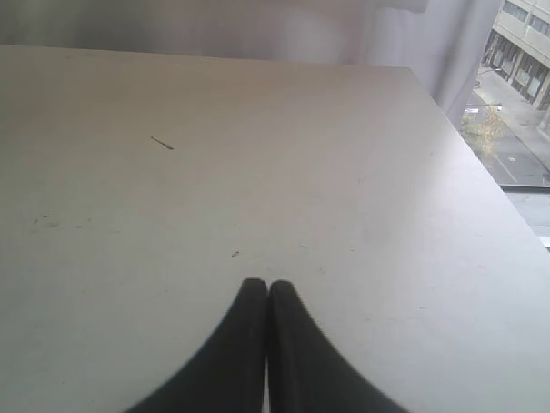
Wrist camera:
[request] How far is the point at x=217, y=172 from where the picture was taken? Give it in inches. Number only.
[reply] 15.6
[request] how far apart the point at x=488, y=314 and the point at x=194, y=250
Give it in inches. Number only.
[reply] 7.6
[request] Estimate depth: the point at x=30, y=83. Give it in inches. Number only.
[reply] 20.8
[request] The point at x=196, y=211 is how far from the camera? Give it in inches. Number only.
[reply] 13.8
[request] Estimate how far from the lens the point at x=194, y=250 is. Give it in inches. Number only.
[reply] 12.3
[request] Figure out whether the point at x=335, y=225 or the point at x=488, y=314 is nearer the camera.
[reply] point at x=488, y=314
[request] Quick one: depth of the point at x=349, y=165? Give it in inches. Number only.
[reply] 16.5
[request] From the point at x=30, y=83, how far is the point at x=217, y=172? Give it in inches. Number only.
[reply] 11.7
